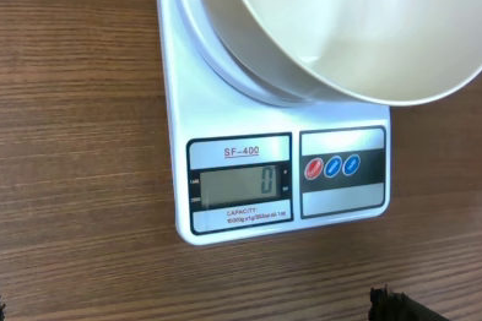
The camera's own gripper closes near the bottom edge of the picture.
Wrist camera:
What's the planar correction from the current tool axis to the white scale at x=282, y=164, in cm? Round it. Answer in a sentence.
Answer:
It's 5 cm to the right and 3 cm down in the gripper's frame.
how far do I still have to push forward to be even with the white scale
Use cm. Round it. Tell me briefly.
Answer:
Looks like 15 cm.
